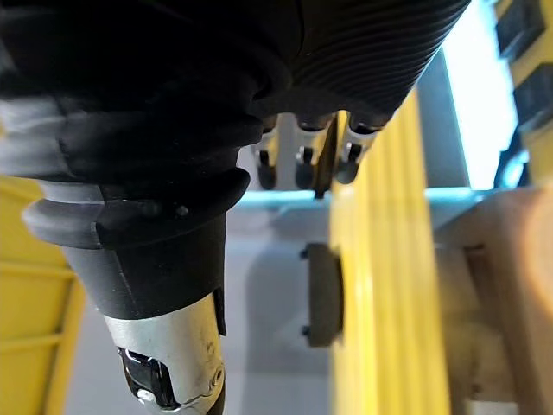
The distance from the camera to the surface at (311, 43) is 64 mm.
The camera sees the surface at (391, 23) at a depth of 64 mm.
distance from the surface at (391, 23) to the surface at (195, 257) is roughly 76 mm
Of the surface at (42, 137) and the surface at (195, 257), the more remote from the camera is the surface at (195, 257).
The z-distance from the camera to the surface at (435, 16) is 64 mm.
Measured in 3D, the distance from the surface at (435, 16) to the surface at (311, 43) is 31 mm.
